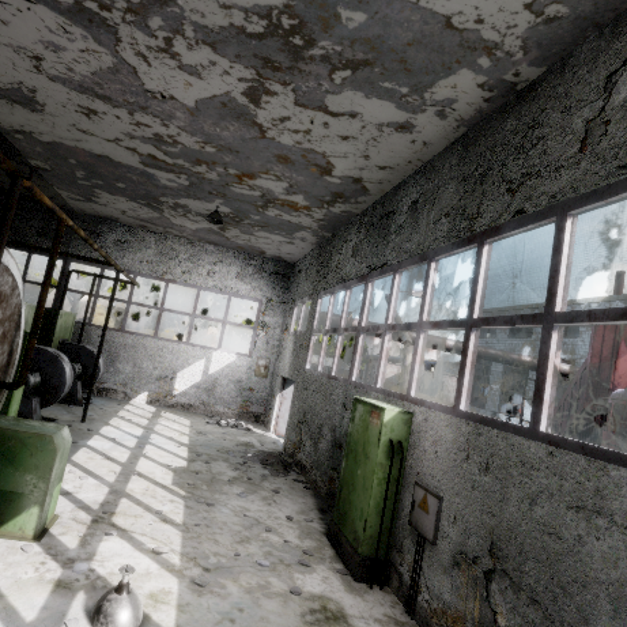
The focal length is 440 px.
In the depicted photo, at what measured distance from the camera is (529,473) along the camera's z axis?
4.49 metres

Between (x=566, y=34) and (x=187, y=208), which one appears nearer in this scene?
(x=566, y=34)

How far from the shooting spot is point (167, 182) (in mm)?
11390

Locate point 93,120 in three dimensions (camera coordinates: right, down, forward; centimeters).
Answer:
(-455, -398, 846)

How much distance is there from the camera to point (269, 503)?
873cm

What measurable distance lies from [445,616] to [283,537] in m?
2.88

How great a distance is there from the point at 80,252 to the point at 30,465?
1321 centimetres

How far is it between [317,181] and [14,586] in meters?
8.62

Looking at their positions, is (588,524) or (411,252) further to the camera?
(411,252)

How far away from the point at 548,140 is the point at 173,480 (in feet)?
27.9

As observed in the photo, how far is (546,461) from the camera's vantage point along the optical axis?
4.34 m

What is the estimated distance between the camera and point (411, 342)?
1967cm

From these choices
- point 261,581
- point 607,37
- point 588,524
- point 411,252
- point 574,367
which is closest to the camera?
point 588,524

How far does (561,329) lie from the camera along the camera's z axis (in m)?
4.67

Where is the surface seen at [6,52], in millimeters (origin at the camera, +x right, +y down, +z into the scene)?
(-5041, -4277, 6562)

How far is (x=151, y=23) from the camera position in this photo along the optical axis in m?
5.52

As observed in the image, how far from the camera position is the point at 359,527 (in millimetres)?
6630

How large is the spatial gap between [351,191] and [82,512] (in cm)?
816

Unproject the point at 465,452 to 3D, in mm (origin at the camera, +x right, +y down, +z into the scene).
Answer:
(1782, 1652, 5452)

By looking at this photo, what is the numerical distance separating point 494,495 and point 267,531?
13.3ft

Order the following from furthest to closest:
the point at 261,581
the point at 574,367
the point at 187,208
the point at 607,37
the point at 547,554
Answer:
the point at 574,367 > the point at 187,208 > the point at 261,581 > the point at 607,37 > the point at 547,554

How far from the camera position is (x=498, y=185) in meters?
5.93

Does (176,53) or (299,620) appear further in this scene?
(176,53)
